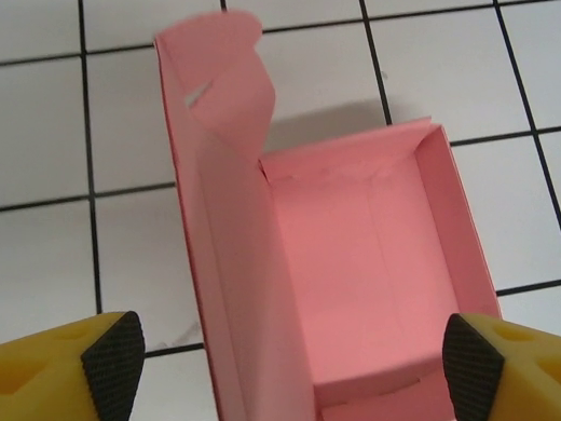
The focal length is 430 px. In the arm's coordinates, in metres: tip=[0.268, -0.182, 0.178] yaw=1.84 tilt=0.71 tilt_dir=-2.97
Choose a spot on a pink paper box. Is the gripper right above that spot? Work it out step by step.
Pink paper box: at (336, 255)
Spot straight below the gripper: (268, 301)
Offset right in the picture ~ 0.042 m
Offset up in the picture ~ 0.028 m
Picture right, in the arm's axes = (cos(yaw), sin(yaw)) = (cos(1.84), sin(1.84)) = (-0.266, 0.964)
Picture up, in the arm's axes = (-sin(yaw), cos(yaw)) = (-0.964, -0.266)
Move = offset right * picture right + offset up * picture up = 0.042 * (-0.266, 0.964) + 0.028 * (-0.964, -0.266) = (-0.038, 0.033) m
Target = tip + move = (0.268, -0.182) + (-0.038, 0.033) = (0.230, -0.149) m
Distance to move = sqrt((-0.038)**2 + 0.033**2) = 0.050 m
Lined up (within 0.02 m)? 0.050 >= 0.02, so no
